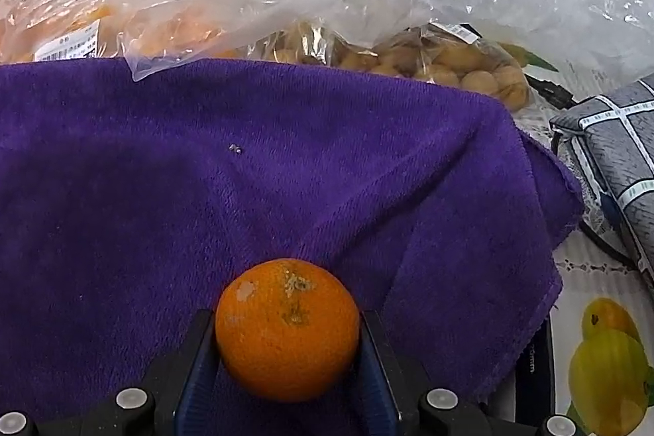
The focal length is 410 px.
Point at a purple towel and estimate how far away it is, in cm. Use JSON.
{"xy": [77, 207], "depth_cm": 16.8}
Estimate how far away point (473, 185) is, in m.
0.150
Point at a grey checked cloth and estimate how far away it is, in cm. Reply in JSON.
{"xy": [629, 138], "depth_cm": 14.3}
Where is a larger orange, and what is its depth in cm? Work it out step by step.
Location: (287, 321)
Edge pixels: (235, 278), (337, 380)
Size in the image = √((337 − 235)² + (380 − 278)²) = 144 px
Physical size ≈ 3.8 cm
Distance from the camera = focal length × physical size ÷ size in the image = 410 × 3.8 ÷ 144 = 10.8 cm
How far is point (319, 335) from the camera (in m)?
0.098
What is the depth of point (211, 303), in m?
0.141
